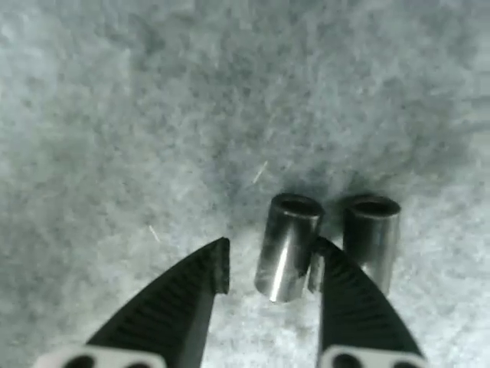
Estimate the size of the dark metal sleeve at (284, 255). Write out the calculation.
Actual size ≈ 3.8 cm
Edge pixels: (273, 300), (300, 195)
Apparent size = √((300 − 273)² + (300 − 195)²) = 108 px
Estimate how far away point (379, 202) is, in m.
0.122
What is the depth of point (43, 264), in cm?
12.4
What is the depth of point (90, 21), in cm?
9.7
